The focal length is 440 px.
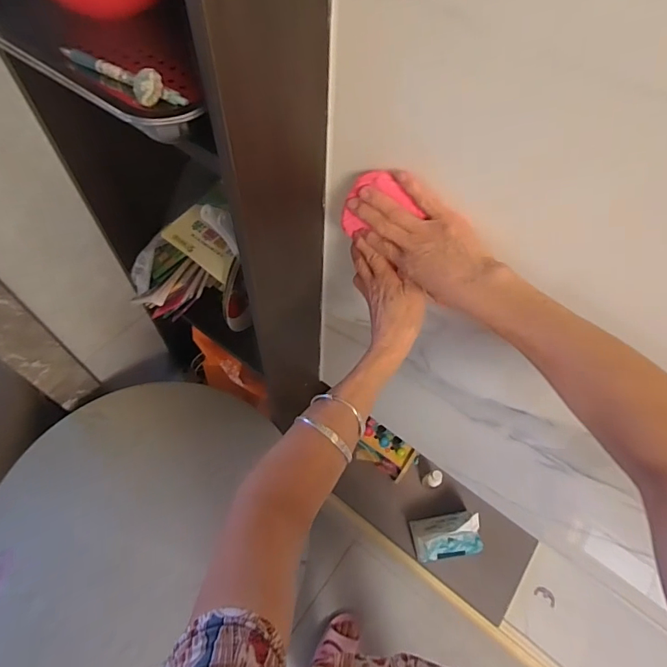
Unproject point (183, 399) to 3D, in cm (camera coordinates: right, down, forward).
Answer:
(-36.1, 15.8, 104.8)

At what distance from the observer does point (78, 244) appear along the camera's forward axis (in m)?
0.760

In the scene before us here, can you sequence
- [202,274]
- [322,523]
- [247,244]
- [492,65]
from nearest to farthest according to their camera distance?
[247,244], [492,65], [202,274], [322,523]

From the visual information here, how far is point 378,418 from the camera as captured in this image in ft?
3.146

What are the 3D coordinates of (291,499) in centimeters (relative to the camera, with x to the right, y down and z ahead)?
(-3.5, 13.8, 36.1)

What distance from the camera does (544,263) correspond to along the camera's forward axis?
553 millimetres

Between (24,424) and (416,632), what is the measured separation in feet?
4.428

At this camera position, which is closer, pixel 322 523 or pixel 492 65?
pixel 492 65

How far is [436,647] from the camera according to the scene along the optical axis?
1.091 meters

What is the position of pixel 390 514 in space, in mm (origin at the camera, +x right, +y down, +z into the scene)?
(136, 434, 1044)

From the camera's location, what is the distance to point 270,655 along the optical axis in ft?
0.828

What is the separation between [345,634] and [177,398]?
29.40 inches

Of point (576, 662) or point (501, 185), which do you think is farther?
point (576, 662)

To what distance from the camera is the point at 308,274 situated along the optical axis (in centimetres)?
62.2

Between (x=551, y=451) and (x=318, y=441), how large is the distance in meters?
0.383

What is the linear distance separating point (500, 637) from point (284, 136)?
103.1cm

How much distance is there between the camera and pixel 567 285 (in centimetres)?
54.0

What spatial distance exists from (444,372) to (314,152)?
13.80 inches

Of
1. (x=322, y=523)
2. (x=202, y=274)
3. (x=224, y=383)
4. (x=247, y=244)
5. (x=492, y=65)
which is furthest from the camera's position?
(x=322, y=523)

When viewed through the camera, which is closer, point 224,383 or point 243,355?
point 243,355

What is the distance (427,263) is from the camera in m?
0.420

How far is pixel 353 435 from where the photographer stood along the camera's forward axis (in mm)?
418

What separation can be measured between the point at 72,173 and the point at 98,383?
47.9 cm
